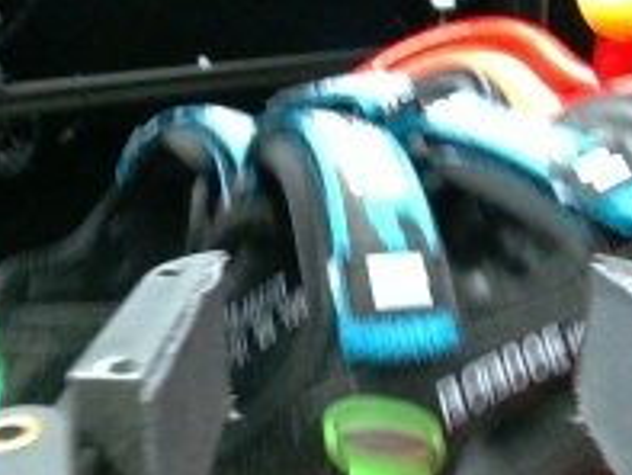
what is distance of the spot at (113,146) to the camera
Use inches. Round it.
About 46 inches
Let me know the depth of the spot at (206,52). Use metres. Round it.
About 1.21 metres
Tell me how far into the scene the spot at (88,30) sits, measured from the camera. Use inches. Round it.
About 44 inches
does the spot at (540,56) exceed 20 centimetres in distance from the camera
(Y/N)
Y
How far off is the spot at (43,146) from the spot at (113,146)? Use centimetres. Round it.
About 11 centimetres
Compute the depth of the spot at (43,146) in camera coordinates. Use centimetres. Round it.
About 113 centimetres
